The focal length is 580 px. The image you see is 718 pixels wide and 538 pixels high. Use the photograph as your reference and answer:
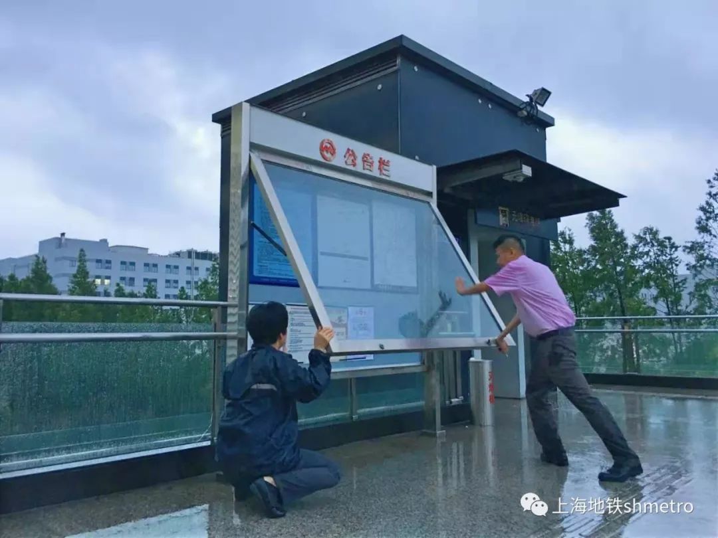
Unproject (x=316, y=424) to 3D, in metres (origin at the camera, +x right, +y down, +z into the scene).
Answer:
(-0.36, 1.34, 4.98)

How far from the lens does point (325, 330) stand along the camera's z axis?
134 inches

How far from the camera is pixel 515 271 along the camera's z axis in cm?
434

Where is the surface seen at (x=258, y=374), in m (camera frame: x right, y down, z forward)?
(-0.55, 0.57, 3.14)

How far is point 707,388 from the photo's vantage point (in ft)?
30.2

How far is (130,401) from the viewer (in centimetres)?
386

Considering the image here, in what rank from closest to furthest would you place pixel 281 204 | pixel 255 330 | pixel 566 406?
pixel 255 330 < pixel 281 204 < pixel 566 406

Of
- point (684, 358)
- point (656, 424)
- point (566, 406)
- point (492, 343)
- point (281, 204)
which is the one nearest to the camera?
point (281, 204)

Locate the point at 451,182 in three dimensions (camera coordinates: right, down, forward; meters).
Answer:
(1.03, -0.96, 6.46)

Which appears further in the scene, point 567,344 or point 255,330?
point 567,344

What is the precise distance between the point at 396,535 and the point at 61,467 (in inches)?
79.8

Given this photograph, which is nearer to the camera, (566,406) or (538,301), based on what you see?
(538,301)

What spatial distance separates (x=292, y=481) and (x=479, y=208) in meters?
5.00

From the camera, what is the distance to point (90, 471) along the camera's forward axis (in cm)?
350

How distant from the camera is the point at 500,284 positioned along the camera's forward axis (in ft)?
14.4

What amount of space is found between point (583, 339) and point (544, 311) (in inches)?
286

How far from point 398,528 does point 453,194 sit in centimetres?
448

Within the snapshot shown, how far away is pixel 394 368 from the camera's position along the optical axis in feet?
17.5

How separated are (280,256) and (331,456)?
1.68 metres

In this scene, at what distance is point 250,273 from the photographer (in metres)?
4.24

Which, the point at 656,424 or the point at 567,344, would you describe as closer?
the point at 567,344

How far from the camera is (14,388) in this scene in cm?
336

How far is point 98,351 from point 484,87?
20.8 feet
